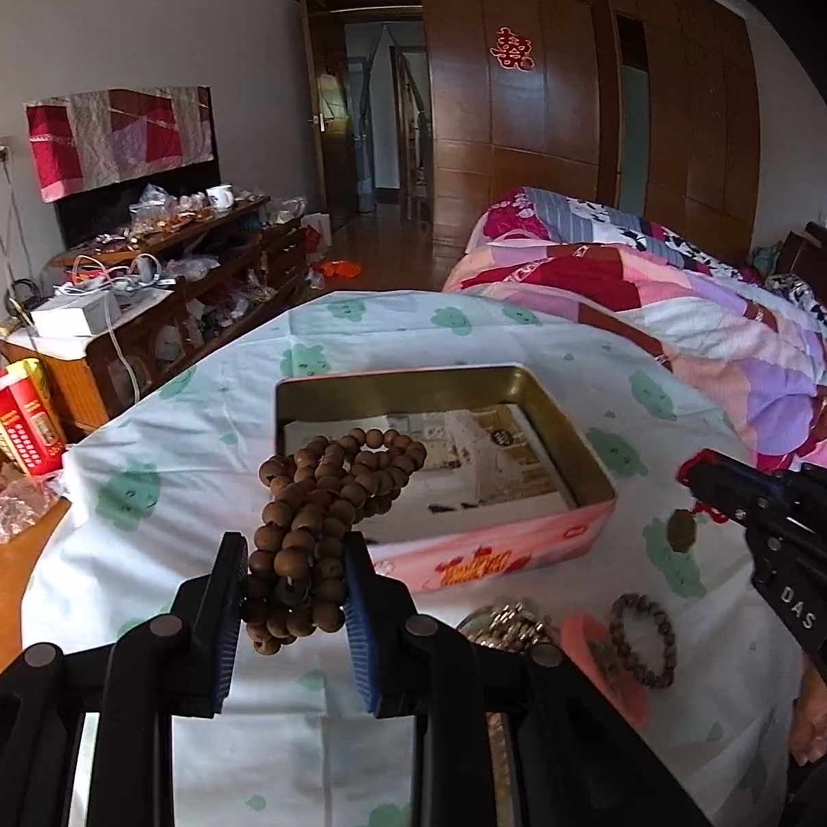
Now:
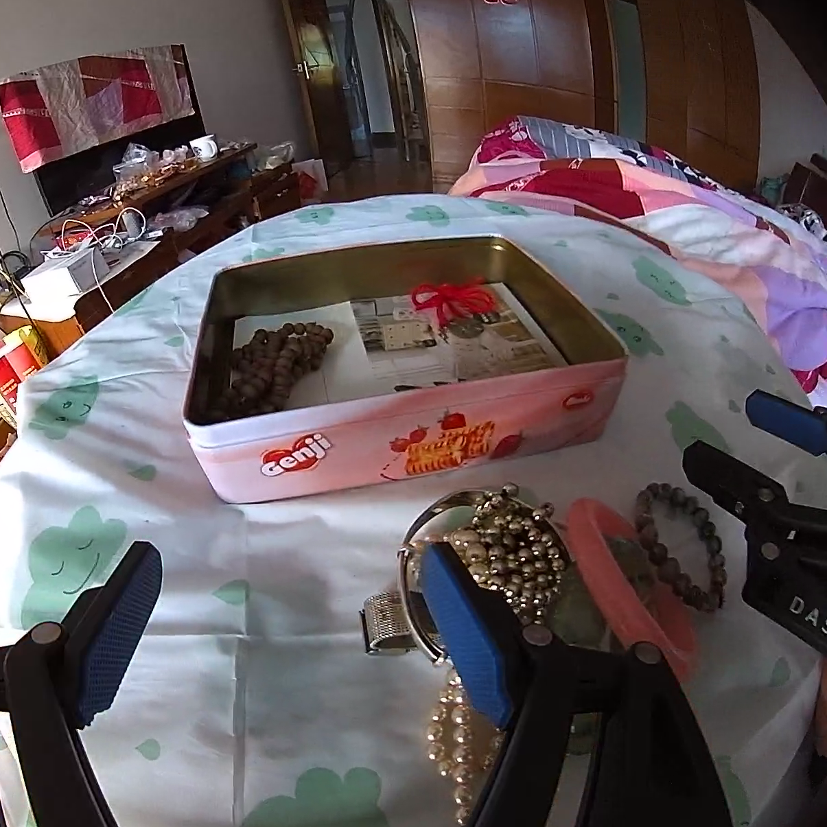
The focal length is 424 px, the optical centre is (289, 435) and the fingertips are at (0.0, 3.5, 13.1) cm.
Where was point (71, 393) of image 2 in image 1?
[132, 481]
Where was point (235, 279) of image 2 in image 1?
[291, 389]
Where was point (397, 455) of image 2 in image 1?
[437, 573]
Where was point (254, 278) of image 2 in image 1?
[307, 389]
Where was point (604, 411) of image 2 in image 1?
[594, 535]
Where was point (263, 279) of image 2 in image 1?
[315, 391]
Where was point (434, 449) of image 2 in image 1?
[465, 570]
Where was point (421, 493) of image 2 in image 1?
[450, 602]
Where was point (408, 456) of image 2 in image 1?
[445, 574]
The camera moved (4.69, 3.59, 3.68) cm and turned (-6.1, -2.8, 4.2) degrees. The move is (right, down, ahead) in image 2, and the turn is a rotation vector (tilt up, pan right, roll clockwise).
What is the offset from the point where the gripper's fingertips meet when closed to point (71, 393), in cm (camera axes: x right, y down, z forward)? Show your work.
Same point in image 1: (132, 481)
Lens distortion: too large to triangulate
Depth ≈ 24.5 cm
Right of the camera ≈ -14.0 cm
Down from the camera ≈ -2.7 cm
Offset = (right, down, depth) − fingertips = (-14.0, -2.7, 24.5) − (0.0, 3.5, 13.1) = (-14.0, -6.2, 11.4) cm
Between the fingers? no
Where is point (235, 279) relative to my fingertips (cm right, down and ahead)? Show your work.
Same point in image 1: (291, 389)
Lens distortion: small
Without the rotation = (291, 389) rotated by (6.1, 2.8, -4.2) degrees = (307, 342)
Disparity in x = 307 − 235 = 72 px
Pixels from centre = 307 − 289 = 18 px
Depth = (focal length × move right − pixels from centre × move ahead) / disparity = (424 × 4.69 − 18 × 3.68) / 72 = (1988.56 − 66.24) / 72 = 1922.32 / 72 = 26.7 cm
Right of the camera ≈ -3.6 cm
Down from the camera ≈ -10.4 cm
Offset = (right, down, depth) − fingertips = (-3.6, -10.4, 26.7) − (0.0, 3.5, 13.1) = (-3.6, -13.9, 13.6) cm
Between the fingers? no
